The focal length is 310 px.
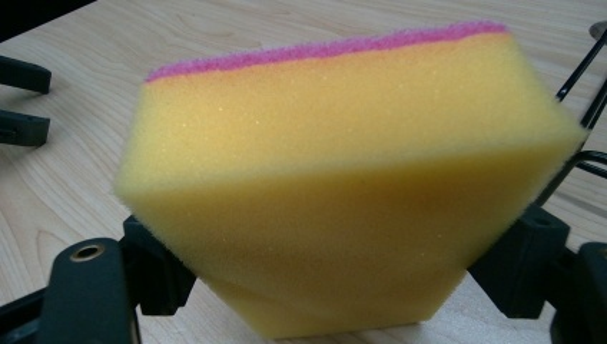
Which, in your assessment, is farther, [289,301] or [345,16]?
[345,16]

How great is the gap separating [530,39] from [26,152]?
407 mm

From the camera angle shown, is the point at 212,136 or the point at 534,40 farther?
the point at 534,40

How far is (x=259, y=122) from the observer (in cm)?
4.2

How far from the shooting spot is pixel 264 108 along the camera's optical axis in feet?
0.14

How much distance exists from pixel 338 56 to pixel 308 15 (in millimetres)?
311

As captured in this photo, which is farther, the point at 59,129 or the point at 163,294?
the point at 59,129

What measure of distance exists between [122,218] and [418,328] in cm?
17.0

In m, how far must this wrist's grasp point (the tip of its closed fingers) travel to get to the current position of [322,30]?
0.23

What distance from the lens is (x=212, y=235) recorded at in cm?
4.8

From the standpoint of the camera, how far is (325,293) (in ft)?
0.24

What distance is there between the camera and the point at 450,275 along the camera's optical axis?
72 millimetres

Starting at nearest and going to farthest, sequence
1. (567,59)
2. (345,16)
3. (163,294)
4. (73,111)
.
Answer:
1. (163,294)
2. (567,59)
3. (73,111)
4. (345,16)

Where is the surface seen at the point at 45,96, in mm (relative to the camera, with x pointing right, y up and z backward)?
(-238, 69, -284)

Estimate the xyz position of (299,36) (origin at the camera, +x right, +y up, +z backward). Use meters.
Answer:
(-0.003, 0.129, -0.296)

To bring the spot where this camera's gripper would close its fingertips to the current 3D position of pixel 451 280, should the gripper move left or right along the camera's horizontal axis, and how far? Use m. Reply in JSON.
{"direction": "right", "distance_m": 0.027}

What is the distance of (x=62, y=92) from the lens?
0.936 feet

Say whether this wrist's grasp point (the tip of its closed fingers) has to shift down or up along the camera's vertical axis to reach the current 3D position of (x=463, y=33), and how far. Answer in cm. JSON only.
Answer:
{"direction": "up", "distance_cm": 2.8}

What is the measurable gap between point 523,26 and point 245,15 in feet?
0.88

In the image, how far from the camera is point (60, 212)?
0.19 metres

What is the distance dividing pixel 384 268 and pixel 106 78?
12.72 inches

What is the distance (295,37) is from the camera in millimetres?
294

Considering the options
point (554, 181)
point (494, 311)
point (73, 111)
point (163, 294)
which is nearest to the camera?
point (163, 294)

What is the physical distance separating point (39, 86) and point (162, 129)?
1.077 feet

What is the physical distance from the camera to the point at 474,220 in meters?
0.05

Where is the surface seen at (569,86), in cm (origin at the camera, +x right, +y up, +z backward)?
(11.1, 3.5, -12.9)

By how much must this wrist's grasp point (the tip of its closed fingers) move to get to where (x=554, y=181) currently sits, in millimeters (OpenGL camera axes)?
(122, 2, -48)
